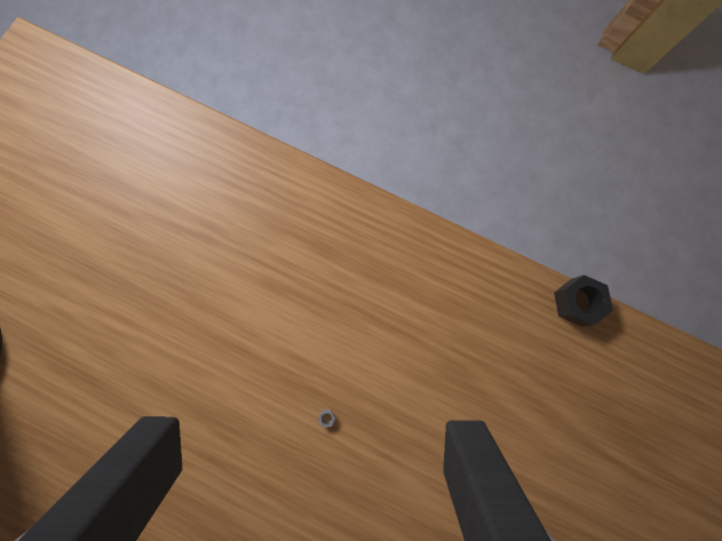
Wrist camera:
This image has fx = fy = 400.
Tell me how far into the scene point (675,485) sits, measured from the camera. About 34.3 centimetres.
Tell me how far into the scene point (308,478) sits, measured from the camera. About 33.2 centimetres.
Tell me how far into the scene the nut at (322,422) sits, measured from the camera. About 33.4 centimetres.
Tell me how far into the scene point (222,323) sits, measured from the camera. About 35.3 centimetres.
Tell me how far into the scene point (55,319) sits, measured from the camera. About 34.8 centimetres.
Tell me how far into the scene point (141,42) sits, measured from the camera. About 125.0 centimetres.
